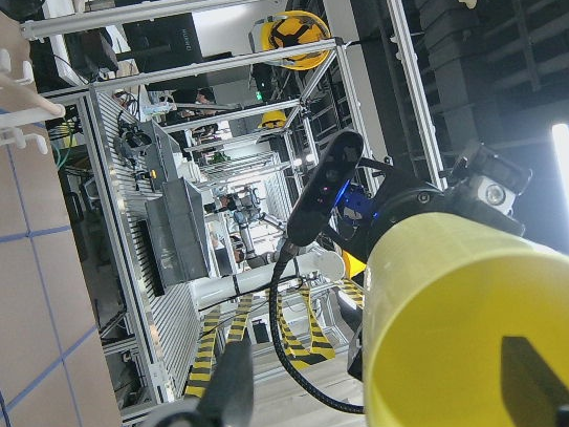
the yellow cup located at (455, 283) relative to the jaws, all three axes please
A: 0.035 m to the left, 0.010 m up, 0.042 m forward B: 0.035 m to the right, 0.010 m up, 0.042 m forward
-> B: 0.035 m to the right, 0.010 m up, 0.042 m forward
